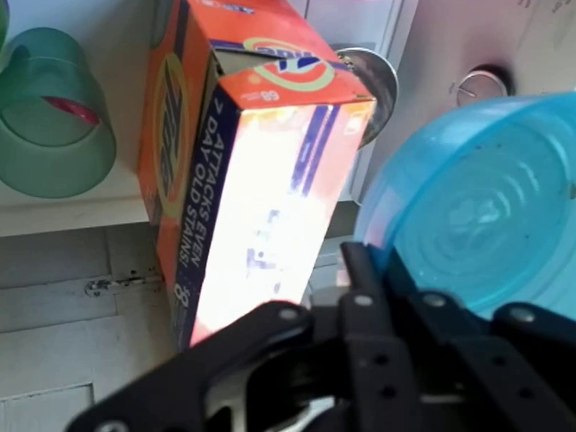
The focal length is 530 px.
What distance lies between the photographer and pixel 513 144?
0.619ft

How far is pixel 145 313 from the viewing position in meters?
0.783

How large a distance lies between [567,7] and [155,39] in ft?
1.109

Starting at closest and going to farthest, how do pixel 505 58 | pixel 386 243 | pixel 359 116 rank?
pixel 386 243 → pixel 359 116 → pixel 505 58

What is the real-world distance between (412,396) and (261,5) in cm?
38.7

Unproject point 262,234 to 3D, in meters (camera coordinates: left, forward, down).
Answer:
(0.017, 0.349, 0.012)

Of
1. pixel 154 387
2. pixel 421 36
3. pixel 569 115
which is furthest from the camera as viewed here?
pixel 421 36

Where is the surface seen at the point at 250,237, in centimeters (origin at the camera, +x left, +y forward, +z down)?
(2.4, 34.6, 1.4)

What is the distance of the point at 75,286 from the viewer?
80.2 cm

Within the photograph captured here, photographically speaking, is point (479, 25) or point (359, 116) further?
point (479, 25)

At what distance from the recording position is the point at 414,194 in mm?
148

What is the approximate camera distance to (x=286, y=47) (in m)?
0.357

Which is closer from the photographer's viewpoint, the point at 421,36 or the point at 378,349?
the point at 378,349

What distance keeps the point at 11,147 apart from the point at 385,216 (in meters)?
0.296

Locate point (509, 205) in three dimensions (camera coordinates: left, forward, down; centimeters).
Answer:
(-8.3, 20.3, -0.4)

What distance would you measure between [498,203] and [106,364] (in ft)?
2.092

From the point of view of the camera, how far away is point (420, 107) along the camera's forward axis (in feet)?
1.951

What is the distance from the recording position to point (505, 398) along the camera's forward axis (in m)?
0.088

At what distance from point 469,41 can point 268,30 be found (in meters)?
0.238

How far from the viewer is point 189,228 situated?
0.367 meters

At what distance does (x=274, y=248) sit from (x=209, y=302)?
2.44 inches

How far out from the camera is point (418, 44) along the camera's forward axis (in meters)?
0.572

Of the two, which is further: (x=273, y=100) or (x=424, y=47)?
(x=424, y=47)
